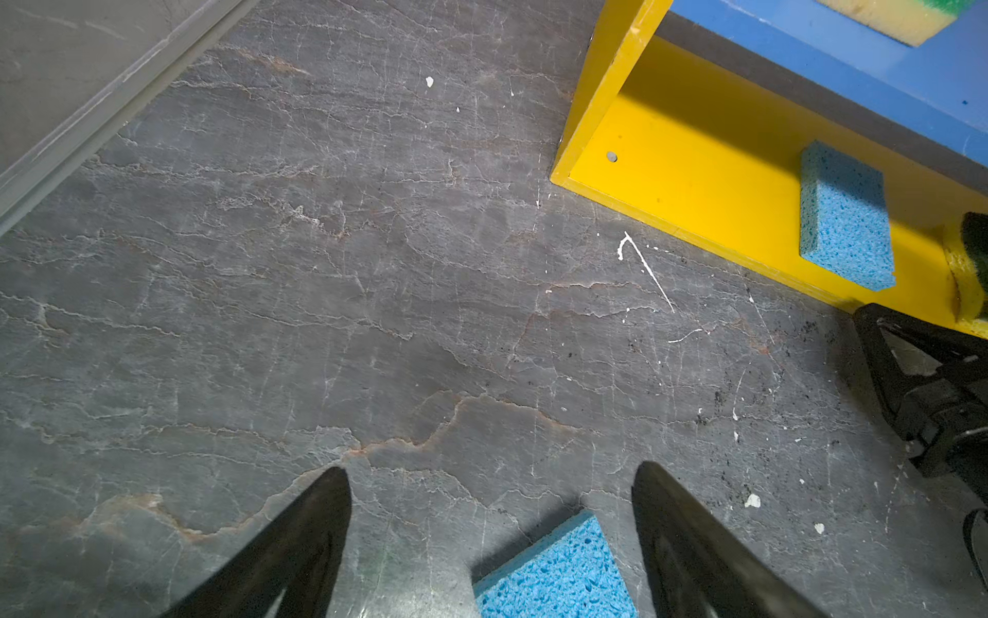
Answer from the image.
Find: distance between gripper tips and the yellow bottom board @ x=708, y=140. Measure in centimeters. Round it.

34 cm.

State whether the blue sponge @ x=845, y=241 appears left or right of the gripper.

Right.

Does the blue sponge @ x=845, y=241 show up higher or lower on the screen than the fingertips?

Higher.

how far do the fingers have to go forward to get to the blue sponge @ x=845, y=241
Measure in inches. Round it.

8 in.

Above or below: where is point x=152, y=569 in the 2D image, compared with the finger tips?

Below.

